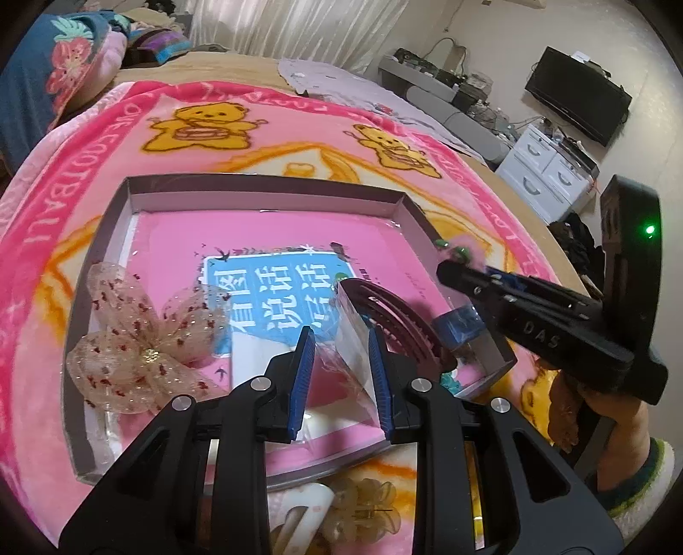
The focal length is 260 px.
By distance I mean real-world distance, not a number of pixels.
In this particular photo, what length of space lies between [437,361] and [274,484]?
130 mm

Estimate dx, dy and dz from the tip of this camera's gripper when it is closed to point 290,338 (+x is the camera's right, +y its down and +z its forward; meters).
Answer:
(-0.033, 0.009, 0.039)

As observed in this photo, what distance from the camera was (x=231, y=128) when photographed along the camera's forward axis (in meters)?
0.35

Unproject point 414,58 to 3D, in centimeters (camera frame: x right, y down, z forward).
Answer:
(80.0, -232.8, 207.5)

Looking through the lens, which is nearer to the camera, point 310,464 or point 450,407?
point 450,407

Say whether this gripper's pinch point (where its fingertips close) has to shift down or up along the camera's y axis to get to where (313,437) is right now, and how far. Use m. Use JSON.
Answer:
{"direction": "down", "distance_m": 0.061}

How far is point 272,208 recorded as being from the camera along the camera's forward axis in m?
0.25

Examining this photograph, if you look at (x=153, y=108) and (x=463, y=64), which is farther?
(x=463, y=64)

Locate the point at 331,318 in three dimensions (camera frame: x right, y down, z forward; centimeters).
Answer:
(-0.7, 3.4, 19.1)

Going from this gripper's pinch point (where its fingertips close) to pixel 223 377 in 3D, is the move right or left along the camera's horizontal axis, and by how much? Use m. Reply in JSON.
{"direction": "left", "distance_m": 0.069}

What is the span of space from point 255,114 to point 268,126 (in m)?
0.07

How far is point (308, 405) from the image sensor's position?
14.3cm

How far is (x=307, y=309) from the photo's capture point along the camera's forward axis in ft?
0.62

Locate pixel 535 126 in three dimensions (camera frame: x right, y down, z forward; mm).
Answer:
(1412, -1056, 1292)

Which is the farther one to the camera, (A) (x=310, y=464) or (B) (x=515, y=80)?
(B) (x=515, y=80)

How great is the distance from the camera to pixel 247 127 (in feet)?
1.20

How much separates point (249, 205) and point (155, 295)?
0.13 metres

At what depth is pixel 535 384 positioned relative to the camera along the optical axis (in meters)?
0.22

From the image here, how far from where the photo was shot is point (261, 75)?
2.309ft

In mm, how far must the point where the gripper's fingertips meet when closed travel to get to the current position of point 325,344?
44

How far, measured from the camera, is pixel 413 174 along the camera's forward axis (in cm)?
45.1

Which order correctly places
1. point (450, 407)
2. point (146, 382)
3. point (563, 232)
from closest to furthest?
point (450, 407) → point (146, 382) → point (563, 232)

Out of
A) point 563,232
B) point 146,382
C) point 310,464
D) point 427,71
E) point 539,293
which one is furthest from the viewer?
point 427,71

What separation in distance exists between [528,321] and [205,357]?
168 mm

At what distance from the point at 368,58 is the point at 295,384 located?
308.0 cm

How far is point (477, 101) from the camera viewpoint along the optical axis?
1.65m

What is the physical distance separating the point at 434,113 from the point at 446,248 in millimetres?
2154
